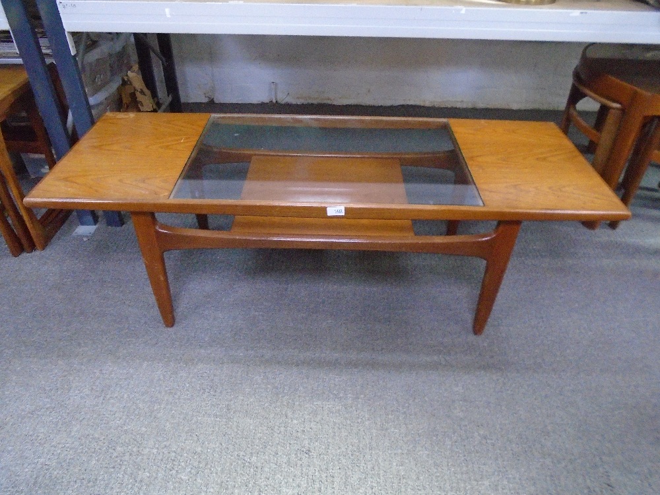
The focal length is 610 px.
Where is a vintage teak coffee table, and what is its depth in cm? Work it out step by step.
Pixel: (330, 183)
Endpoints: (48, 178), (616, 197)
Size in pixels = sqrt((616 - 48)^2 + (197 - 178)^2) = 568 px
Real size: about 136.0 cm
Depth = focal length * real size / size in pixels = 610 * 136.0 / 568 = 146.1 cm
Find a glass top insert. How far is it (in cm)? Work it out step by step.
Pixel: (326, 163)
Endpoints: (189, 160), (466, 165)
Size in pixels = sqrt((466 - 189)^2 + (165 - 160)^2) = 277 px
Real size: about 72.1 cm
Depth = focal length * real size / size in pixels = 610 * 72.1 / 277 = 158.8 cm
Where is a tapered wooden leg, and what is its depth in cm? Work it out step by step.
Pixel: (154, 263)
Endpoints: (140, 211), (170, 326)
Size in pixels = sqrt((170 - 140)^2 + (326 - 211)^2) = 119 px
Real size: about 28.3 cm
Depth = focal length * real size / size in pixels = 610 * 28.3 / 119 = 145.1 cm
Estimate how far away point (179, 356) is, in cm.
152.4
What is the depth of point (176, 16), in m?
1.540
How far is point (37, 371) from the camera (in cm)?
148.2
